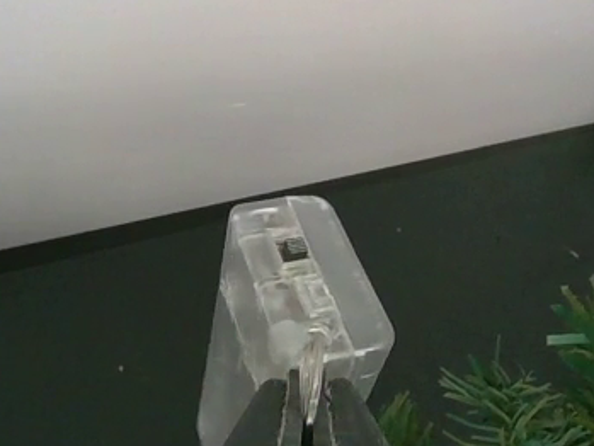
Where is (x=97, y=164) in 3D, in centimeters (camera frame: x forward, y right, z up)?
(45.7, -13.6, 4.0)

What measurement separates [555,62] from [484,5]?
18.7 centimetres

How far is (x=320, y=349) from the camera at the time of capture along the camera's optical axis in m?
0.092

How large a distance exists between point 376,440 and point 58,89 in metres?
0.376

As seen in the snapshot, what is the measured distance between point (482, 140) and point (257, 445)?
718 mm

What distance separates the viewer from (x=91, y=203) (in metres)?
0.479

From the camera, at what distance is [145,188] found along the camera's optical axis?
0.499 metres

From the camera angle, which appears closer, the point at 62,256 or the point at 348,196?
the point at 62,256

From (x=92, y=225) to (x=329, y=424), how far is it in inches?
17.48

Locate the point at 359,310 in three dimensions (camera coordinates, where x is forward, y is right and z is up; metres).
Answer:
(0.098, 0.009, -0.013)

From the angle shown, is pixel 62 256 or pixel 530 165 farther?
pixel 530 165

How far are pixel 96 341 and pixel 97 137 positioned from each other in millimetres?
133

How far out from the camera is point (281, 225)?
0.108 metres

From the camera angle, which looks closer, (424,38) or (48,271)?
(48,271)

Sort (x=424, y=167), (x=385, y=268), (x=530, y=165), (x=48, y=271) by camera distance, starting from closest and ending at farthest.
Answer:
(x=48, y=271) < (x=385, y=268) < (x=424, y=167) < (x=530, y=165)

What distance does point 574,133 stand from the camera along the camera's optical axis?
2.713 feet

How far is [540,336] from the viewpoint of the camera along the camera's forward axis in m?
0.523

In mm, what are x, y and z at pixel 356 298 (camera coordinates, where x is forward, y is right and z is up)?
(100, 9, -11)

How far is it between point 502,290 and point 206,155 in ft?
0.868

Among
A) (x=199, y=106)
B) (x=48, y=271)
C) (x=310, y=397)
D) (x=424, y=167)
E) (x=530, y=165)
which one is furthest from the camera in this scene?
(x=530, y=165)

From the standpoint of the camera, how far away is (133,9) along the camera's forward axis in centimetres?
39.2

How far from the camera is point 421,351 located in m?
0.477

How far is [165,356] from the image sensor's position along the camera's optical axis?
16.42 inches
